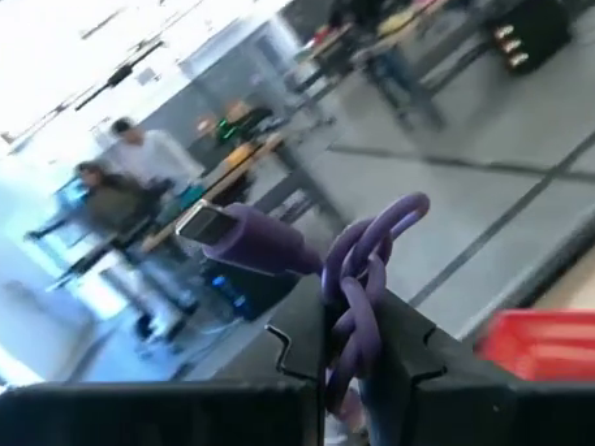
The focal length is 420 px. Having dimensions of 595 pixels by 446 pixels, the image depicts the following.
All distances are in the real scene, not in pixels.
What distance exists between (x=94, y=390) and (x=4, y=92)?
4.842 m

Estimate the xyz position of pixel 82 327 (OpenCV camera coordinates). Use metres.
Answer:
(-2.356, 1.145, 4.666)

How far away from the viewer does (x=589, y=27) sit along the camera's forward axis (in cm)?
334.3

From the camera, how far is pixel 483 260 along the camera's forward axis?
1999 mm

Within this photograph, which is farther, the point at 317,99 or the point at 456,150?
the point at 317,99

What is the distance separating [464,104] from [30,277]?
186.71 inches

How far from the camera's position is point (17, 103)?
392.8 centimetres

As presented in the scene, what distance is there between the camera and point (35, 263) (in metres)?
4.573

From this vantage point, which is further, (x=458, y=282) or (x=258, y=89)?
(x=258, y=89)

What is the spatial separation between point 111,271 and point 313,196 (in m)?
1.885

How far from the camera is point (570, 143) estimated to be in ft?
7.506

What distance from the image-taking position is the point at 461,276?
2.006m

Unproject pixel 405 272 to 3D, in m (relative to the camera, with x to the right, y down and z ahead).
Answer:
(0.599, 0.274, 2.320)

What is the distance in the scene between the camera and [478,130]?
318.5 centimetres

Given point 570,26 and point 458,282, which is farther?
point 570,26

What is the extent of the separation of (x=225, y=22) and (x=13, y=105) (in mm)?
2107

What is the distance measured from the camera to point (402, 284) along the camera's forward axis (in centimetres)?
225.0
